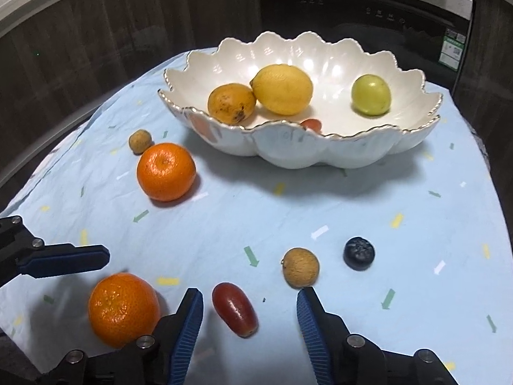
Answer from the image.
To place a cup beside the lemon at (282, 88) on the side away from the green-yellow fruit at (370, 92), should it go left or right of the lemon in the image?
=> left
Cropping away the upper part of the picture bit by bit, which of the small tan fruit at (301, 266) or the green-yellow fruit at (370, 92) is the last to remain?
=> the small tan fruit
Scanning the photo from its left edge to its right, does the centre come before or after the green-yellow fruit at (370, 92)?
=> before
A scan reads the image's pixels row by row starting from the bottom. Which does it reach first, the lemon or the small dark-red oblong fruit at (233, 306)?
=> the small dark-red oblong fruit
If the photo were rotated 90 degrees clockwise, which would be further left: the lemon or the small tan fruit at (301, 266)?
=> the small tan fruit
